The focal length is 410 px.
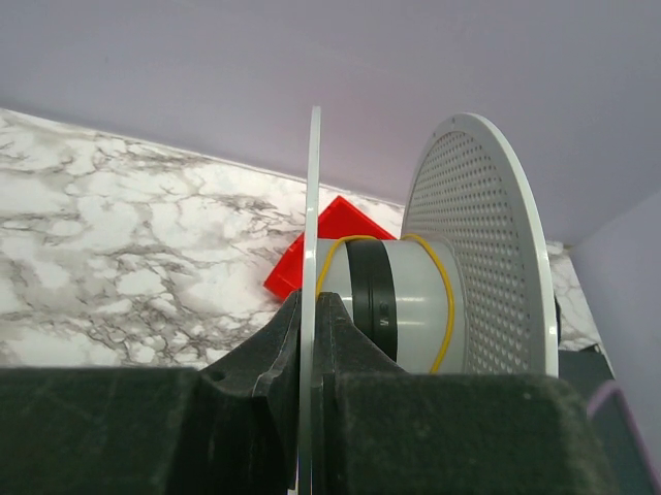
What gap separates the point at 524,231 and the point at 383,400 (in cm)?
11.2

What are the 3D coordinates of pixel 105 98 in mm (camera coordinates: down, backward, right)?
(-232, -603, -343)

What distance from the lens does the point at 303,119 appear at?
0.641 metres

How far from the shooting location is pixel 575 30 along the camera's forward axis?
52.7cm

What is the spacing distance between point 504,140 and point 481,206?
0.085ft

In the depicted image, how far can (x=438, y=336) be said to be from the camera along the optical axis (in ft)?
0.558

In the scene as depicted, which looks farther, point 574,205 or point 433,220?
point 574,205

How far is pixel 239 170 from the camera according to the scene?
0.699m

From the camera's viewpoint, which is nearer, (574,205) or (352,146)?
(352,146)

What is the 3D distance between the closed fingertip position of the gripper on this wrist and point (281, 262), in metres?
0.411

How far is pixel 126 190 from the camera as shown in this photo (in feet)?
1.973

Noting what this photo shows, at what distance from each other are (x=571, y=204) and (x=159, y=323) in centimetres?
79.3

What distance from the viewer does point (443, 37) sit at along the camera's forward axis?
0.534 meters

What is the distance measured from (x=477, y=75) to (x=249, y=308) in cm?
46.9

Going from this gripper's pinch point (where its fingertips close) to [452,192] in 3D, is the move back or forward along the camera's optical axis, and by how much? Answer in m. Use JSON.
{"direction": "forward", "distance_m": 0.034}

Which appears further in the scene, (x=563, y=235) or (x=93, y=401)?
(x=563, y=235)

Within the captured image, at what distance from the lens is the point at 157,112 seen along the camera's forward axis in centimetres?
62.6

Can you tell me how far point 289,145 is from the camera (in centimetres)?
68.7

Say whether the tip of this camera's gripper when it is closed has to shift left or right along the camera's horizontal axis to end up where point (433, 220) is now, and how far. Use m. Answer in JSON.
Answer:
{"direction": "right", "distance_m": 0.057}

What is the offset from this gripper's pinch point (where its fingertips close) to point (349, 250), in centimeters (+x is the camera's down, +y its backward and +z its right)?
(-2.0, -4.0, 1.4)

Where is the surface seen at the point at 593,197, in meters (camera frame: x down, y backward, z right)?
(-0.110, -0.801, 0.520)

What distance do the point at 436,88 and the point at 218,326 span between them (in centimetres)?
46.4

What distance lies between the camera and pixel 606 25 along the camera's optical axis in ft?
1.714

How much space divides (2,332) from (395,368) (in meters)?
0.538

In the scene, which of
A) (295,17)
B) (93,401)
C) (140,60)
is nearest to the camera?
(93,401)

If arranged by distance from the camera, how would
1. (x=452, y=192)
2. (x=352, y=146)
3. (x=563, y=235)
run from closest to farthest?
1. (x=452, y=192)
2. (x=352, y=146)
3. (x=563, y=235)

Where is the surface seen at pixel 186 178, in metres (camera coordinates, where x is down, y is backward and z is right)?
(-0.119, -0.651, -0.237)
